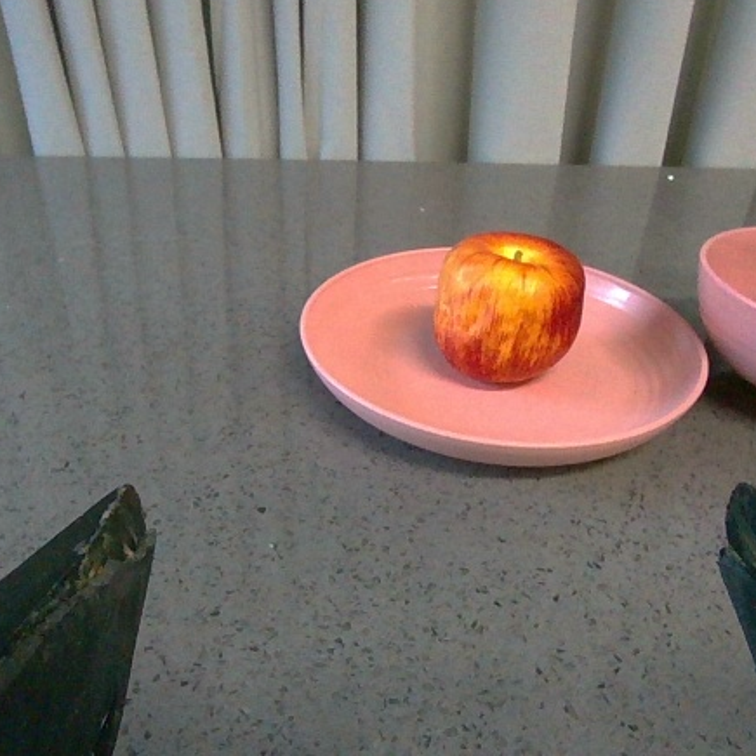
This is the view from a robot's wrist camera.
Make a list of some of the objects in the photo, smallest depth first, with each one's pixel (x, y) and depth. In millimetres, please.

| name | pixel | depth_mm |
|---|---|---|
| red apple | [508, 308] | 298 |
| pink plate | [635, 365] | 345 |

